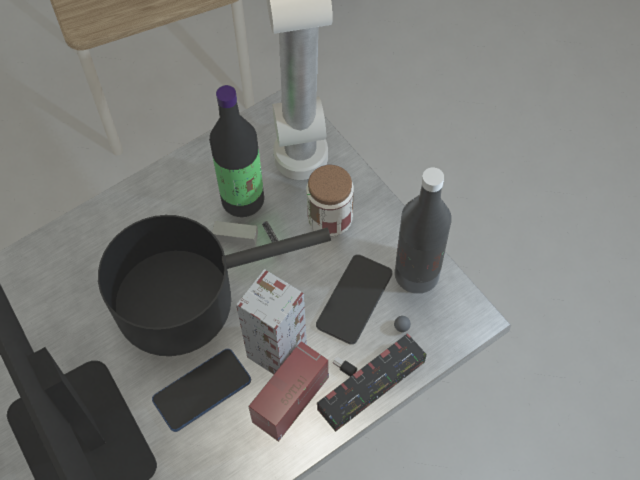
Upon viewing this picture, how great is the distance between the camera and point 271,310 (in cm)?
136.7

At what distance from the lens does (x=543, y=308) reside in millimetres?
2362

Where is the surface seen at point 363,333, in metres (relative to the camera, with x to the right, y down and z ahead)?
(0.071, 0.152, 1.567)

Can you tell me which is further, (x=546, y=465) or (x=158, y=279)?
(x=546, y=465)

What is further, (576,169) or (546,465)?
(576,169)

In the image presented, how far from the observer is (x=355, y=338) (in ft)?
5.098

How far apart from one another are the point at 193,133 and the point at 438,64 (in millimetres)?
718

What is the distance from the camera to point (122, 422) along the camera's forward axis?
1.489 meters

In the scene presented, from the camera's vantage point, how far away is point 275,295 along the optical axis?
137.8 cm

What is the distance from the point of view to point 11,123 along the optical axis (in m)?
2.650

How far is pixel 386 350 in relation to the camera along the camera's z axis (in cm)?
151.3

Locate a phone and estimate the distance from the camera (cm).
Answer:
(354, 299), 158.7 cm

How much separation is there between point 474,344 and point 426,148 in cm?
111.8

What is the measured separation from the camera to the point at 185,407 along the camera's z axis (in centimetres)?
150.2

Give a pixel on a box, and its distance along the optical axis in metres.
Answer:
(371, 382), 1.488 metres

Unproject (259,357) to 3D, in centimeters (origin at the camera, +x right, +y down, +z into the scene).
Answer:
(-9.4, 18.4, 150.7)

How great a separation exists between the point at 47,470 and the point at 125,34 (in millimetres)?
1122

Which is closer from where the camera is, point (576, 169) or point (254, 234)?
point (254, 234)

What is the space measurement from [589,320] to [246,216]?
3.469ft
